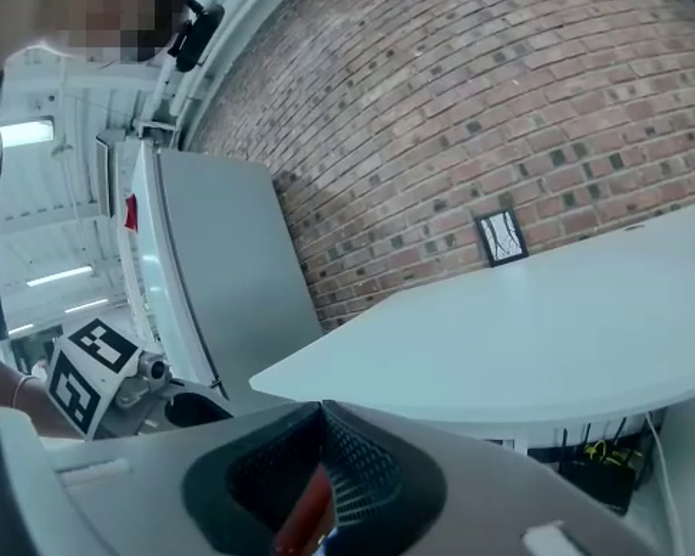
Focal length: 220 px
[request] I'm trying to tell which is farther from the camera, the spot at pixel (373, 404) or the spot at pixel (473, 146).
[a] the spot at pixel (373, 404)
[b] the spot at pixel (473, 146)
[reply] b
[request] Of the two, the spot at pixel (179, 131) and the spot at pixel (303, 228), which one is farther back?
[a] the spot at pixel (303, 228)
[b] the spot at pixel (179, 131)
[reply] b
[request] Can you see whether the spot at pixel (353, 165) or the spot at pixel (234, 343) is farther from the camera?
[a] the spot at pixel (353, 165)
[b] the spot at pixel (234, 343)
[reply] a
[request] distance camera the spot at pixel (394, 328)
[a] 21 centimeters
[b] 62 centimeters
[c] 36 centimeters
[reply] c
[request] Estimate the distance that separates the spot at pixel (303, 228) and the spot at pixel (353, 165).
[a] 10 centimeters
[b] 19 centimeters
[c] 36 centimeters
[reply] c
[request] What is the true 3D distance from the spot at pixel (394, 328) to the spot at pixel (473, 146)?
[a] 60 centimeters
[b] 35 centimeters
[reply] a
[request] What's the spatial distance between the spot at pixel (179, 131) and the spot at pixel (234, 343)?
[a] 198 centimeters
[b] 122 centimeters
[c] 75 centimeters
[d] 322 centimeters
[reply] a
